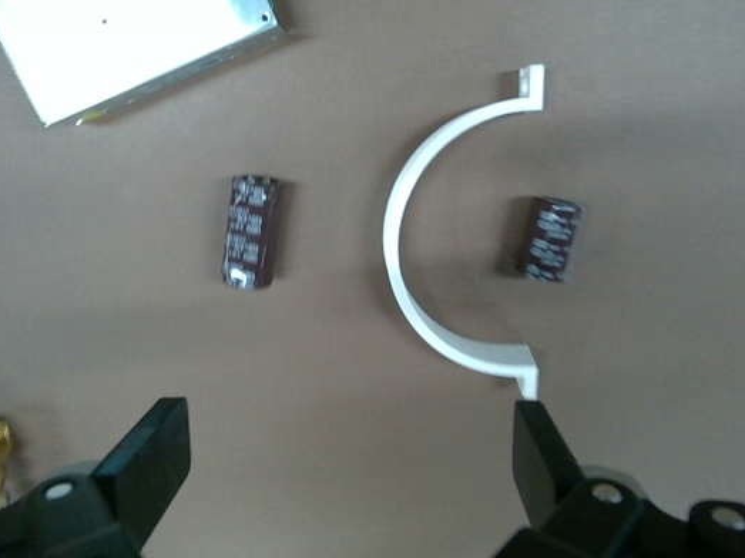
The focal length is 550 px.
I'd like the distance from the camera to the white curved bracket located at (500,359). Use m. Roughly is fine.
I'd say 0.34 meters.
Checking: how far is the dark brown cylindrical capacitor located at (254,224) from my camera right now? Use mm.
Roughly 306 millimeters.
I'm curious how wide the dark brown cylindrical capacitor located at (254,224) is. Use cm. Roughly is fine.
That'd be about 3 centimeters.
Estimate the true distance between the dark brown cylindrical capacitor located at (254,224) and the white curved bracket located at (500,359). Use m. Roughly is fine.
0.17 meters or so.
